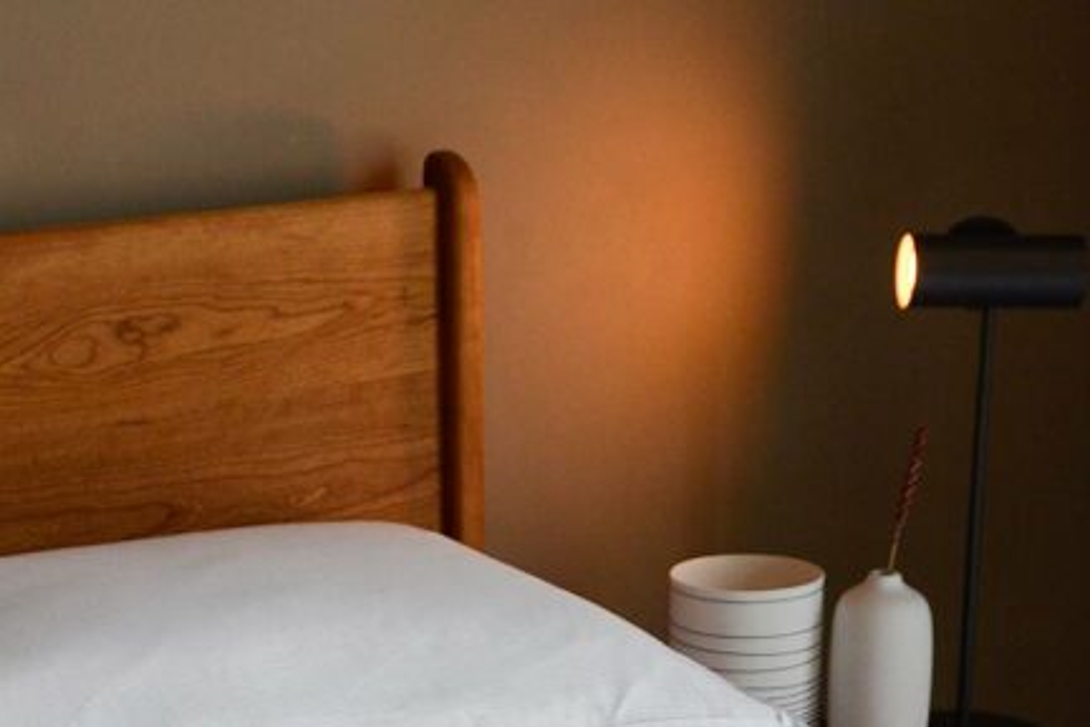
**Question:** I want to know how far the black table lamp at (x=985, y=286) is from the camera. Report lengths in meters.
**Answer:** 2.95

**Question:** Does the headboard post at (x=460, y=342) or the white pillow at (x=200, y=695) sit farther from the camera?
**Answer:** headboard post

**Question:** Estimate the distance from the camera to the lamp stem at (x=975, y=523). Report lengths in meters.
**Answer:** 3.00

